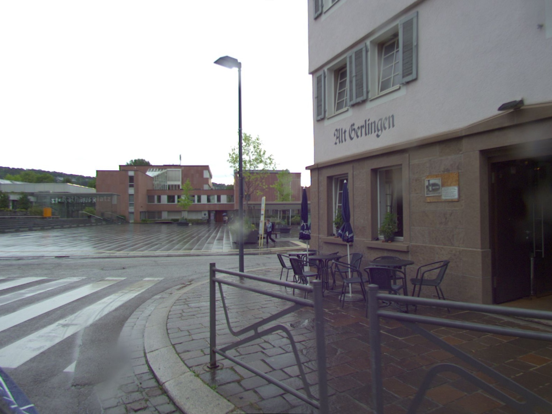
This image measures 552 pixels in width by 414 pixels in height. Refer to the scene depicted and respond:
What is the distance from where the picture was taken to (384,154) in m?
6.78

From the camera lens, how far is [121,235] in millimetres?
62582

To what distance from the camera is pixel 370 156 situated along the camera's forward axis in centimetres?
705

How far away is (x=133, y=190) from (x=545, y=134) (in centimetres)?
6593

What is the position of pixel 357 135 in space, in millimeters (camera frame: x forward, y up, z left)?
(7536, 1512, -1786)

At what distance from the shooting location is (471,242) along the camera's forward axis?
206 inches

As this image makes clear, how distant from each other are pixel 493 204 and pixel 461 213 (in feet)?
1.47

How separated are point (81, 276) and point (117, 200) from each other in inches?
2265

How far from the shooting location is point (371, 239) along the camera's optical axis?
716cm

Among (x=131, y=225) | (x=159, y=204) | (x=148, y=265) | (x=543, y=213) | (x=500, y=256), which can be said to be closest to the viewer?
(x=500, y=256)

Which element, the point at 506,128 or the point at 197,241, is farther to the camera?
the point at 197,241

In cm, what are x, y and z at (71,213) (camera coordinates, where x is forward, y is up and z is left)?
(5308, -95, 3180)

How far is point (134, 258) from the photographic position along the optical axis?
1614 cm

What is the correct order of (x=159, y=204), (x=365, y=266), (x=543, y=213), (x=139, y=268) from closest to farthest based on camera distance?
(x=543, y=213) → (x=365, y=266) → (x=139, y=268) → (x=159, y=204)

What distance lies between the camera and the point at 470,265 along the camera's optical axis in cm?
521

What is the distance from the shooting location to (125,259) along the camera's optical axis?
52.1ft

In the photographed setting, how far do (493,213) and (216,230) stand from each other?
7135 cm

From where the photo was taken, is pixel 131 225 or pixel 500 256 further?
pixel 131 225

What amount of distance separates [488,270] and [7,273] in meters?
12.7

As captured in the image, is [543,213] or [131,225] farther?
[131,225]

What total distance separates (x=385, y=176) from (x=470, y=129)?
2290 mm

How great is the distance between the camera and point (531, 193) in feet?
19.0

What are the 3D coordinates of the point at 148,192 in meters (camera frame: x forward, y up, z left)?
(71.86, 2.90, 26.76)
